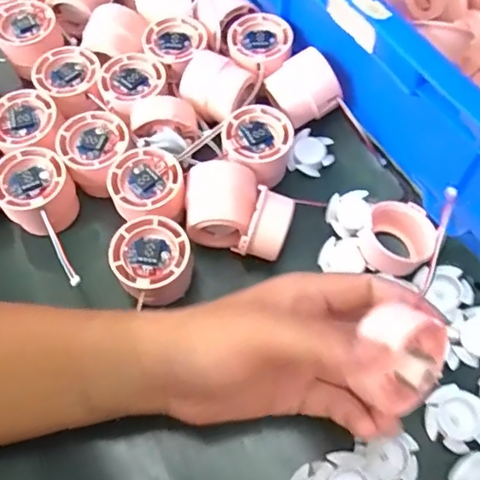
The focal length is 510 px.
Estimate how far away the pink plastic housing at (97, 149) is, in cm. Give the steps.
Edges: (98, 110), (98, 198)
Physical span ≈ 6.9 cm
Span in pixels = 198 − 110 = 88 px
Distance from the camera = focal length × physical span ÷ span in pixels = 510 × 6.9 ÷ 88 = 40.0 cm
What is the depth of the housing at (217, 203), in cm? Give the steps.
Edges: (221, 159), (221, 248)
Physical span ≈ 6.7 cm
Span in pixels = 248 − 159 = 89 px
Distance from the camera = focal length × physical span ÷ span in pixels = 510 × 6.7 ÷ 89 = 38.4 cm
